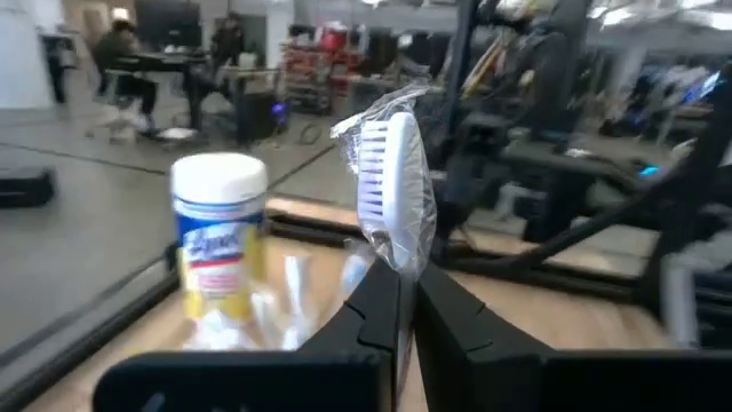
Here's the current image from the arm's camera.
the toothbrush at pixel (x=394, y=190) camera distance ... 9 cm
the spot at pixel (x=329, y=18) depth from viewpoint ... 418 cm
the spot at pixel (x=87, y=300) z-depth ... 174 cm
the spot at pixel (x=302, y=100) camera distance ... 453 cm
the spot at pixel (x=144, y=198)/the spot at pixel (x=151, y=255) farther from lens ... the spot at pixel (x=144, y=198)
